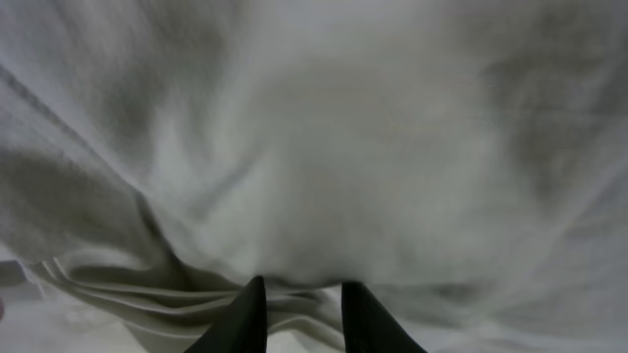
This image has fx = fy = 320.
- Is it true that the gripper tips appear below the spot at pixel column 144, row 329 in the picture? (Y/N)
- N.
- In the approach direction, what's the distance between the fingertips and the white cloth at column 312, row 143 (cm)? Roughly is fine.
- Looks like 1 centimeter.
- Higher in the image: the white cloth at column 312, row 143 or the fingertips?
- In the image, the white cloth at column 312, row 143 appears higher than the fingertips.
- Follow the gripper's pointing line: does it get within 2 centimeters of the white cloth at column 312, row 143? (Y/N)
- N
